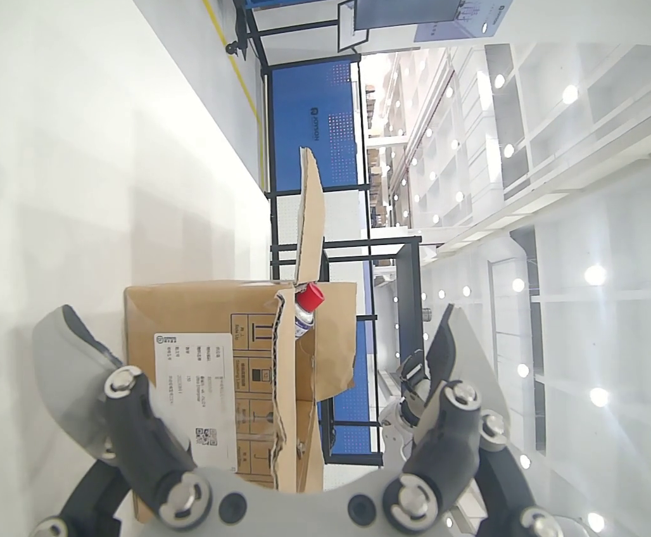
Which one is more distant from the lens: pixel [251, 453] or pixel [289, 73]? pixel [289, 73]
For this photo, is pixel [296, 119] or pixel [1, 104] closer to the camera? pixel [1, 104]
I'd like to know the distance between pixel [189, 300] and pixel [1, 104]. 0.18 m
